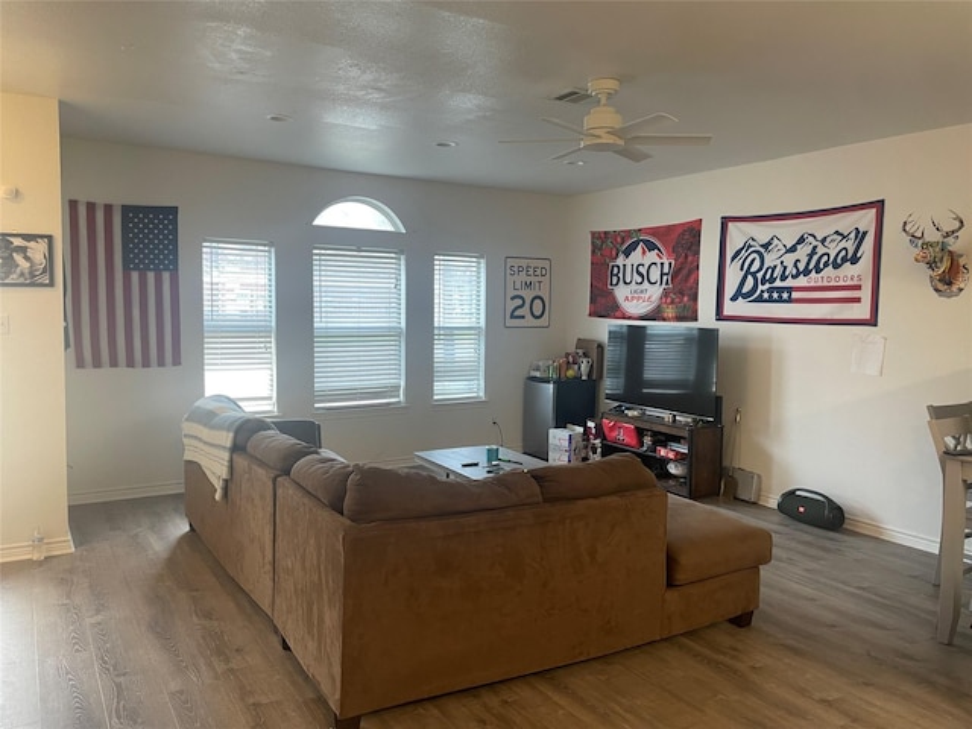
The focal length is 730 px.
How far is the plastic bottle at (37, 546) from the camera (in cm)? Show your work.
Edges: (37, 529), (37, 561)
Real span ≈ 18.4 cm
Apparent span = 561 − 529 = 32 px
Distance from the camera = focal length × real span / apparent span = 730 × 18.4 / 32 = 419.7 cm
